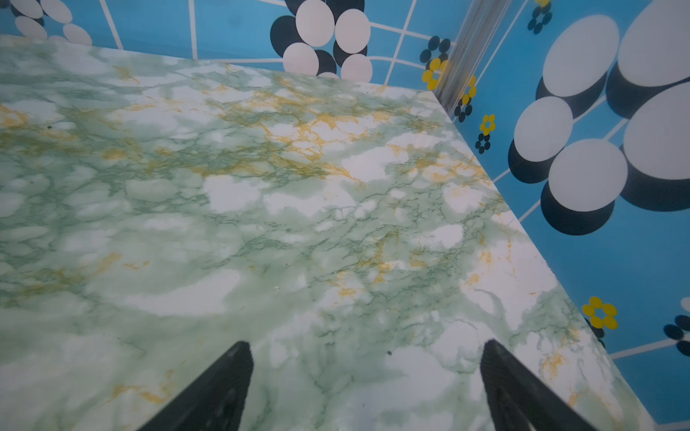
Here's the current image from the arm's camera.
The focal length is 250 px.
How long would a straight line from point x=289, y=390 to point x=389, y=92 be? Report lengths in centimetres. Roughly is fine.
Best guess: 39 cm.
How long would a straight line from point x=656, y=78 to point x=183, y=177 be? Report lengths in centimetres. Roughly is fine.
Best guess: 44 cm.
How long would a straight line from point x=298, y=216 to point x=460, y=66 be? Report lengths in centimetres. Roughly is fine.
Best guess: 38 cm.
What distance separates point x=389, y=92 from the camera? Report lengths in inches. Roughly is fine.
I'd estimate 16 in.
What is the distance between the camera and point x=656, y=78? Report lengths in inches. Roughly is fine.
8 in.
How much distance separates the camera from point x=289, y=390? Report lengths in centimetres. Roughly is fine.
I'd say 16 cm.
